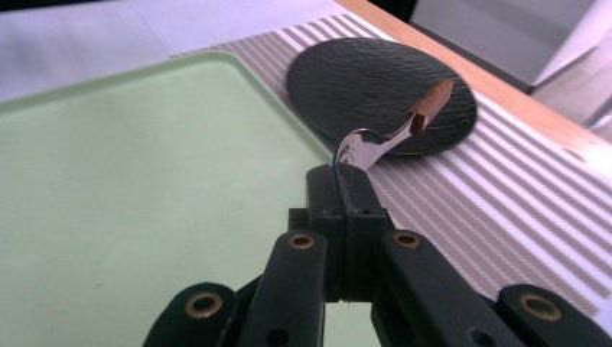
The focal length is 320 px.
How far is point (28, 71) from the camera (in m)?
0.341
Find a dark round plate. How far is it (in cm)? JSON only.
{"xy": [374, 87], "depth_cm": 36.3}
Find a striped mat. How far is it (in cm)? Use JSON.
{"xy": [504, 195], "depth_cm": 28.5}
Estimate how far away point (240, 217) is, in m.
0.245
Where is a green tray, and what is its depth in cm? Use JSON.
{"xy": [143, 166], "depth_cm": 26.9}
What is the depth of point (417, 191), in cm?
27.9
